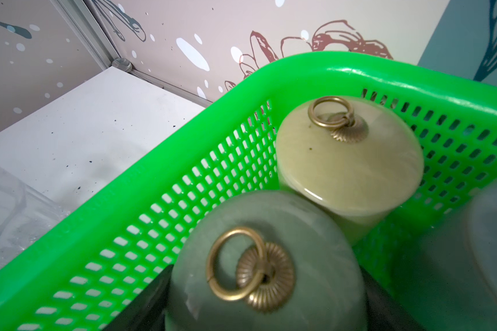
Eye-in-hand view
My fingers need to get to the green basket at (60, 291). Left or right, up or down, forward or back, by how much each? left: 93 mm; down: 1 mm; back: 8 mm
